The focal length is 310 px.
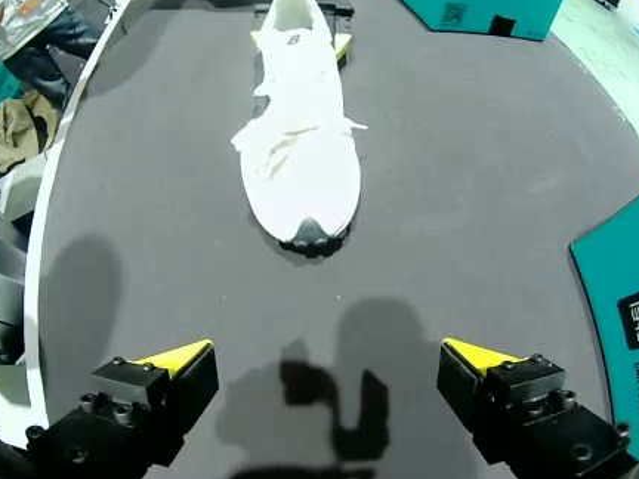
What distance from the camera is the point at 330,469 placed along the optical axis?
203 millimetres

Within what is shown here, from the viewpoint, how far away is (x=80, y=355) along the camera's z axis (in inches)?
9.36

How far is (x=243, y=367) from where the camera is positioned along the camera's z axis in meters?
0.238

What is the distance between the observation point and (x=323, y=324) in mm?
251

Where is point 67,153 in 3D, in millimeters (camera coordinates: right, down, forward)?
(-380, -127, 344)

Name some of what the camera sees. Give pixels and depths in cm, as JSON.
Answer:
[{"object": "shoe", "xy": [299, 116], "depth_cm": 24.1}]

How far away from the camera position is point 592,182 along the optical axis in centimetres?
30.0

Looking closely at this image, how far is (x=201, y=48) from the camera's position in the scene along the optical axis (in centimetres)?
41.2

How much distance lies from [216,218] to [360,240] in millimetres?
138

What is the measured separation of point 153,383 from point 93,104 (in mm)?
526

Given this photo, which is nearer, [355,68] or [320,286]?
[320,286]

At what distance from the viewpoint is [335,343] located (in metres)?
0.245

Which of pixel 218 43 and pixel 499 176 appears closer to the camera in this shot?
pixel 499 176

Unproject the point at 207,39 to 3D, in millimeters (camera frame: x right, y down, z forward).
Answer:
(-189, -333, 422)

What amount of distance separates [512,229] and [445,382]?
0.239 m

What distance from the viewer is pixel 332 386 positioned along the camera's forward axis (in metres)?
0.231

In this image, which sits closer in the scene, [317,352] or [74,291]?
[317,352]

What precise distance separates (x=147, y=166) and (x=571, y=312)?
19.53 inches
